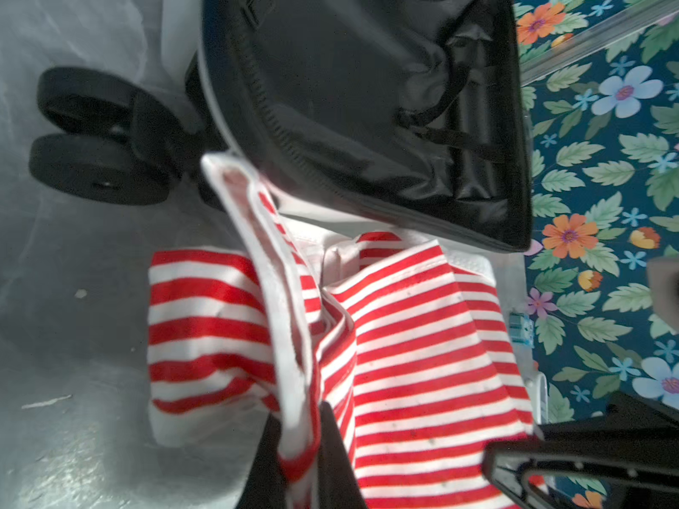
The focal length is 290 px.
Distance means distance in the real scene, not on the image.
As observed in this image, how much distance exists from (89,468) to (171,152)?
0.523 ft

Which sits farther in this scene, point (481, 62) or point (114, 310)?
point (481, 62)

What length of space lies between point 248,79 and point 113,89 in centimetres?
7.3

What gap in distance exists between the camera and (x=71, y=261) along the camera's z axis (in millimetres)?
137

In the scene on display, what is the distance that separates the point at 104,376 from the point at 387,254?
16.9cm

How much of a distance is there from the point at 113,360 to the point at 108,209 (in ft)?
0.266

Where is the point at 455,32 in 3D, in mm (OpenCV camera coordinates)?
(139, -256, 371)

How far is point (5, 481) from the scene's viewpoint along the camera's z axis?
0.111 m

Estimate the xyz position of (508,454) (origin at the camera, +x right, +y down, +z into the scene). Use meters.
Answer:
(0.070, 0.079, 0.129)

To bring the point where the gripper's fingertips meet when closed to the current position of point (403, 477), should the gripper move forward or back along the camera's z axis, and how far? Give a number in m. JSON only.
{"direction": "forward", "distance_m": 0.042}

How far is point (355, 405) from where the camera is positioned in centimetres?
13.9

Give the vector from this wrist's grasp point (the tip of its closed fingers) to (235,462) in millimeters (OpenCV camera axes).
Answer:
(-60, 82, 93)

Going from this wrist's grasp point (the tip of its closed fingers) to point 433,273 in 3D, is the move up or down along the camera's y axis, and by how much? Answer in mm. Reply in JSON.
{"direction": "up", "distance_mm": 42}

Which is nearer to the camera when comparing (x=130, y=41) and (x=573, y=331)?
(x=130, y=41)

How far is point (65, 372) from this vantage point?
13.0cm

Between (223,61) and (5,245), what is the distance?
0.139 m

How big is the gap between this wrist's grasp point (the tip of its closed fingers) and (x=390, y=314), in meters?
0.072

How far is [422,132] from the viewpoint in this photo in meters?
0.340

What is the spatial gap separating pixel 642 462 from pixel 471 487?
60mm

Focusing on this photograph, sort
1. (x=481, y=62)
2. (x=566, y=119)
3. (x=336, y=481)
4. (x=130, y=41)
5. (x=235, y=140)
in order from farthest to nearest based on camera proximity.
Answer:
(x=566, y=119) > (x=481, y=62) > (x=130, y=41) > (x=235, y=140) > (x=336, y=481)

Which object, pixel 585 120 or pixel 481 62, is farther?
pixel 585 120

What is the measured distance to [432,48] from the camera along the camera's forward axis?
363mm

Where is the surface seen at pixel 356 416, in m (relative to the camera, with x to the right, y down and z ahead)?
(0.007, 0.073, 0.138)

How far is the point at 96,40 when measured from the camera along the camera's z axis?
0.510 ft

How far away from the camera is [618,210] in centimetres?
63.0

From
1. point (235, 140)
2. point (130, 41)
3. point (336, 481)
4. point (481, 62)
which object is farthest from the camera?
point (481, 62)

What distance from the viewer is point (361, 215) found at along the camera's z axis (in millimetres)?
148
